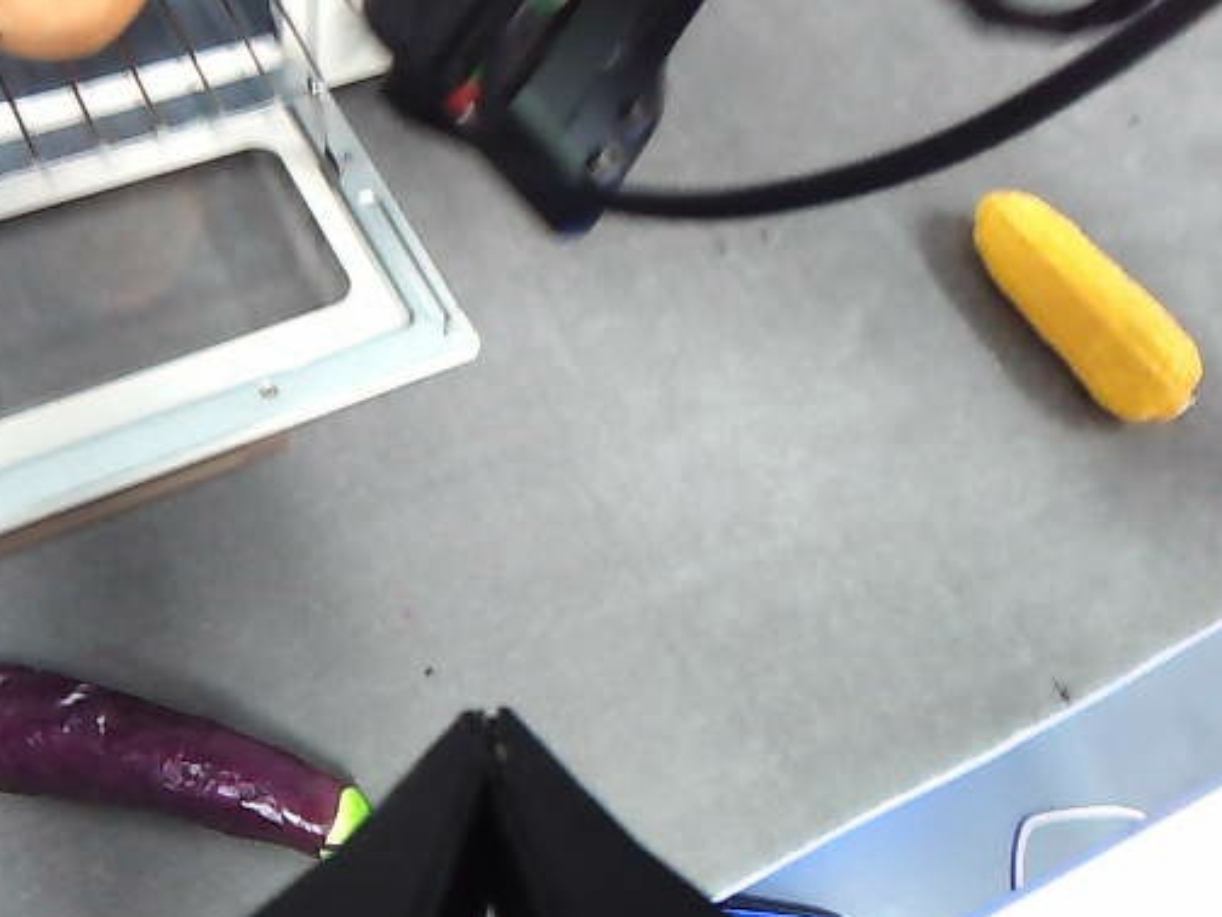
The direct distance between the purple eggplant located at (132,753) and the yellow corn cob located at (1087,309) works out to 17.8 inches.
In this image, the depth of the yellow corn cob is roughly 20.0 inches.
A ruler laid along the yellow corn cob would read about 5.4 inches.
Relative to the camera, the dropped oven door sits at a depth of 18.5 inches.
